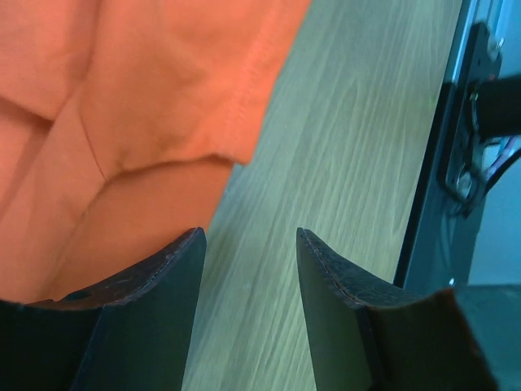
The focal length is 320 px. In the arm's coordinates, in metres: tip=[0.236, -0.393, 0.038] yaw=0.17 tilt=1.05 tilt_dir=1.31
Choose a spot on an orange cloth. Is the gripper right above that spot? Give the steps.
Orange cloth: pixel (134, 99)
Spot straight below the gripper: (227, 231)
Error right in the image ≈ -0.053 m
Error up in the image ≈ 0.053 m
Image right, in the arm's axes = (cos(yaw), sin(yaw)) = (cos(0.17), sin(0.17)) = (0.986, 0.169)
Image up, in the arm's axes = (-sin(yaw), cos(yaw)) = (-0.169, 0.986)
Move = error right × image right + error up × image up = -0.053 × (0.986, 0.169) + 0.053 × (-0.169, 0.986) = (-0.061, 0.043) m
Target = tip + move = (0.236, -0.393) + (-0.061, 0.043) = (0.175, -0.350) m
Length of the move = √((-0.061)² + 0.043²) = 0.075 m
Lined up (within 0.02 m)? 0.075 ≥ 0.02, so no
